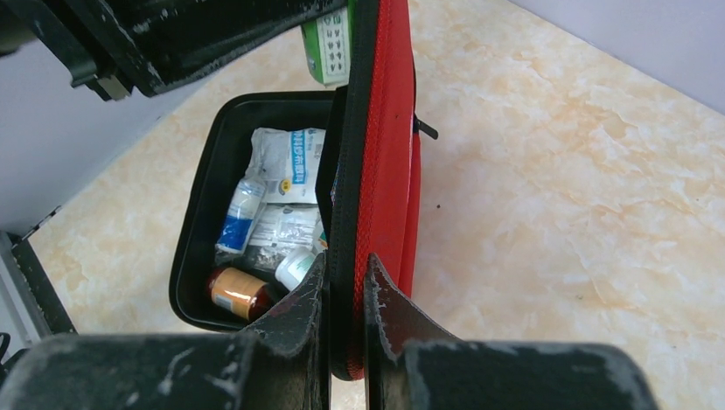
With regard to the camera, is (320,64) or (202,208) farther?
(202,208)

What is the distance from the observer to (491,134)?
0.452m

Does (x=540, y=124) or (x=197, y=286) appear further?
(x=540, y=124)

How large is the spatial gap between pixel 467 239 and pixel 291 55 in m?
0.363

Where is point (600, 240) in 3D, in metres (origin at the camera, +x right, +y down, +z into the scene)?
(0.246, 0.037, 0.389)

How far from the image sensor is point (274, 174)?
43.6 centimetres

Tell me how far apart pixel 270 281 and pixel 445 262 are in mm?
190

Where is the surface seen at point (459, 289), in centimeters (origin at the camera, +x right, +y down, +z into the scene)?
(10.2, 8.9, 39.6)

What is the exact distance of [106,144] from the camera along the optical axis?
0.576m

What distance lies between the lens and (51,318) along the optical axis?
1.550ft

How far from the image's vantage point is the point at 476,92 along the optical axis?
475 mm

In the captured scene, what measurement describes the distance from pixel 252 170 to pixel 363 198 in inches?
14.10

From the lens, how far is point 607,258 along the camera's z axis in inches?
15.04

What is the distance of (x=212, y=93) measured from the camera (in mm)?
552

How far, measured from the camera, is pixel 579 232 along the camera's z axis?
1.298 feet

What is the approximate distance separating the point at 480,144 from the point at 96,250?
51.0 centimetres

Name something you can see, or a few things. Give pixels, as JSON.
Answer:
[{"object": "medicine kit", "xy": [386, 152]}]

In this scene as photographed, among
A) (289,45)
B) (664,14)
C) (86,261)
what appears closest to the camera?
(664,14)
